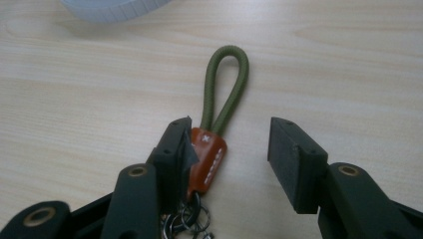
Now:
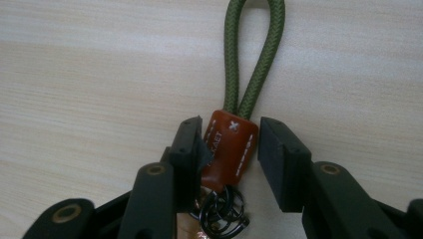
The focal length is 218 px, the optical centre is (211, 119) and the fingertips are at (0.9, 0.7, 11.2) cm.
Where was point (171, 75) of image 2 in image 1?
[159, 106]
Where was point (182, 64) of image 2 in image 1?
[168, 99]
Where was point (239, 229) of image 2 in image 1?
out of view
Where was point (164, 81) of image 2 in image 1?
[153, 110]
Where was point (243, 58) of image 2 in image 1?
[217, 96]
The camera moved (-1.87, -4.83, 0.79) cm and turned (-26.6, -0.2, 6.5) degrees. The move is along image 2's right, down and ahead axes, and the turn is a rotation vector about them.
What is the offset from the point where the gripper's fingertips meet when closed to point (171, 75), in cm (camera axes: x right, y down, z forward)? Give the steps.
Match in image 1: (159, 106)
Lens distortion: small
Corrected for the turn = (159, 106) rotated by (26.6, 0.2, -6.5) degrees = (145, 1)
Shift in y = 1 - 75 = -74 px
Pixels from centre = 1 - 119 = -118 px
Depth = (focal length * move down - pixels from centre * move ahead) / shift = (218 * (-4.83) - (-118) * 0.79) / (-74) = (-1052.94 - (-93.22)) / (-74) = -959.72 / (-74) = 13.0 cm
Right of the camera = (x - centre x) * depth / focal length = (171 - 211) * 13.0 / 218 = -2.4 cm
Down from the camera = (y - centre y) * depth / focal length = (75 - 119) * 13.0 / 218 = -2.6 cm
Offset = (right, down, depth) - fingertips = (-2.4, -2.6, 13.0) - (0.9, 0.7, 11.2) = (-3.3, -3.3, 1.8) cm
Would the fingertips close on that exact spot? no
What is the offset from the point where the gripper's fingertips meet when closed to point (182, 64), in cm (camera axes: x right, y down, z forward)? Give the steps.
Match in image 1: (168, 99)
Lens distortion: small
Corrected for the turn = (168, 99) rotated by (26.6, 0.2, -6.5) degrees = (153, -10)
Shift in y = -10 - 64 = -74 px
Pixels from centre = -10 - 119 = -129 px
Depth = (focal length * move down - pixels from centre * move ahead) / shift = (218 * (-4.83) - (-129) * 0.79) / (-74) = (-1052.94 - (-101.91)) / (-74) = -951.03 / (-74) = 12.9 cm
Right of the camera = (x - centre x) * depth / focal length = (182 - 211) * 12.9 / 218 = -1.7 cm
Down from the camera = (y - centre y) * depth / focal length = (64 - 119) * 12.9 / 218 = -3.3 cm
Offset = (right, down, depth) - fingertips = (-1.7, -3.3, 12.9) - (0.9, 0.7, 11.2) = (-2.6, -4.0, 1.7) cm
Would the fingertips close on that exact spot? no
